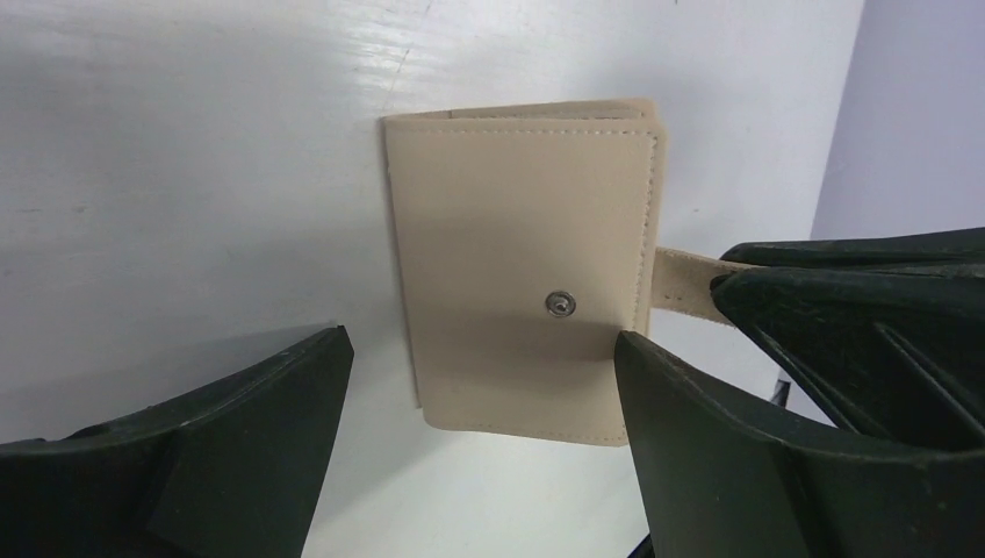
<question>Is the tan card holder located at (524, 183) offset to the left relative to the end effector?</question>
<answer>no</answer>
<question>Does shifting the metal snap leftward increase its distance from the gripper?</question>
<answer>no</answer>
<question>With respect to the image's vertical axis, is the metal snap displaced down or up from the tan card holder located at (524, 183)?</question>
<answer>down</answer>
